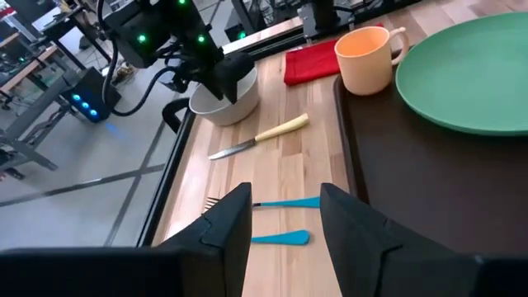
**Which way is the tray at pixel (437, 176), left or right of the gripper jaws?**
For the tray at pixel (437, 176), it's right.

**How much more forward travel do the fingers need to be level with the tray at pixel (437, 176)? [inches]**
Around 8.1in to go.

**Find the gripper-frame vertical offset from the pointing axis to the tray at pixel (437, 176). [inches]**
Go 3.4in down.

